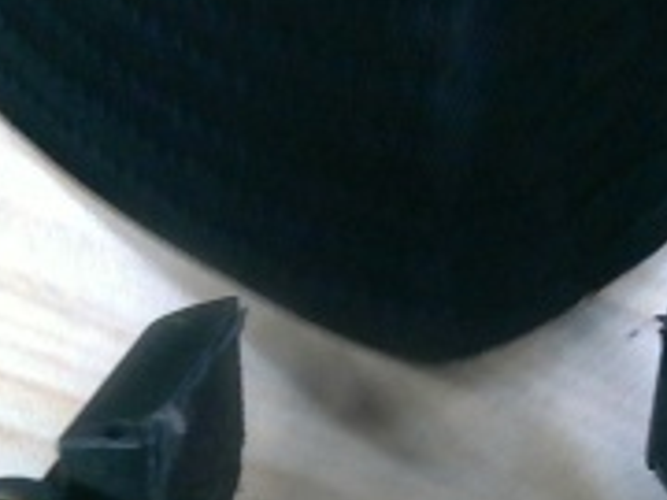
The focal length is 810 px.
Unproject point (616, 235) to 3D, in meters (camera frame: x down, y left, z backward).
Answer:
(-0.002, -0.043, -0.121)

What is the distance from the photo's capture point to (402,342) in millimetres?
110

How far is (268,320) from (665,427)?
62 mm

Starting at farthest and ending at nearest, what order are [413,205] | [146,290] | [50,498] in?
[146,290], [413,205], [50,498]

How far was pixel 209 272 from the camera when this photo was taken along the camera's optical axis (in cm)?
13.3

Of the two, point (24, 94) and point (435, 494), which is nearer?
point (435, 494)

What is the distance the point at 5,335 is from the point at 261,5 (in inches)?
2.54

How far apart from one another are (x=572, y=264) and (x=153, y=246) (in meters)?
0.067

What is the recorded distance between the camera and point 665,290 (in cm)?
12.9

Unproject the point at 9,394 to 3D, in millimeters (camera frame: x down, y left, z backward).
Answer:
(22, 50, -124)

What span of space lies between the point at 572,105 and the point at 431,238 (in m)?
0.029

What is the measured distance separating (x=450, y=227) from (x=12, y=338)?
71 millimetres

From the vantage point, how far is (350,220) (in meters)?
0.115

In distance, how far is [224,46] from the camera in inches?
4.89

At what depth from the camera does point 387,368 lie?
0.409 feet

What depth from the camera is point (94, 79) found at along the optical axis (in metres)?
0.136

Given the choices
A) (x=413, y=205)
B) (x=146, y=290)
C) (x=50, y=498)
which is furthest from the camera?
(x=146, y=290)

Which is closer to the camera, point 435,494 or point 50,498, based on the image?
point 50,498

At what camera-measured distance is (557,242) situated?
0.379ft

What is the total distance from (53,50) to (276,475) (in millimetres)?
80

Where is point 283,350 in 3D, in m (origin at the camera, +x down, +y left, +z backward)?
(0.016, 0.008, -0.127)

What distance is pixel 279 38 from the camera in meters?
0.120
